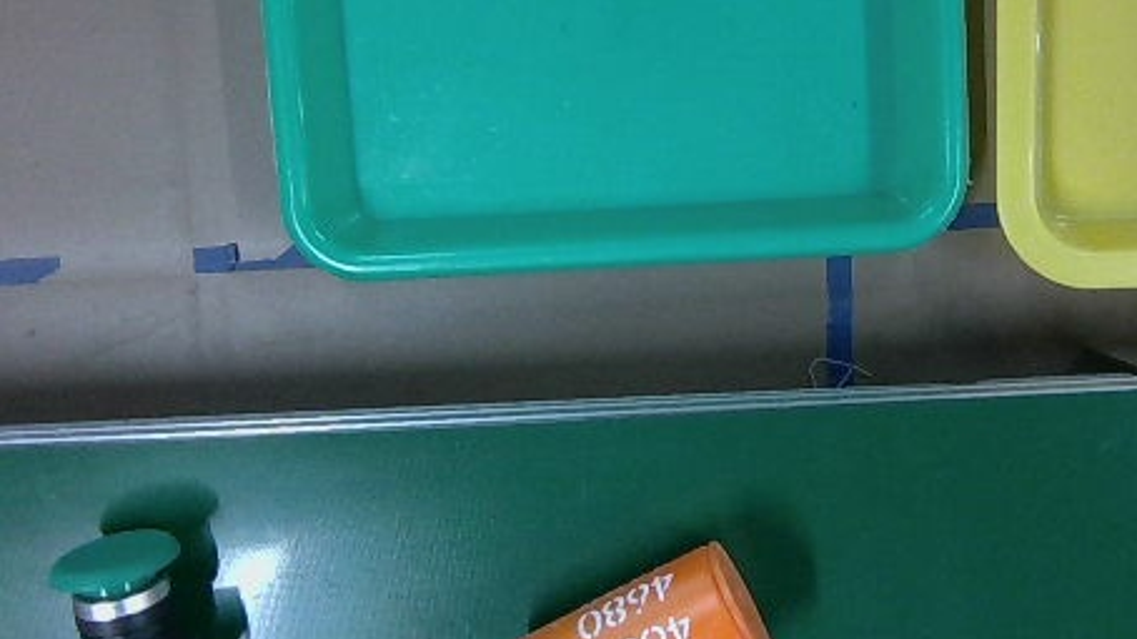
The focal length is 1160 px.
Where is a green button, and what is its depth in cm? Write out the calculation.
Location: (118, 565)
Opposite edges: (50, 579), (177, 554)
Size in pixels = √((177 − 50)² + (579 − 554)²) = 129 px
True size ≈ 4.1 cm
Depth = focal length × true size ÷ size in pixels = 1160 × 4.1 ÷ 129 = 36.9 cm
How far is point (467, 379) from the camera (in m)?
0.458
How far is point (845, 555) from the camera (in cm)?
39.9
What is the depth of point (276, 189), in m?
0.446
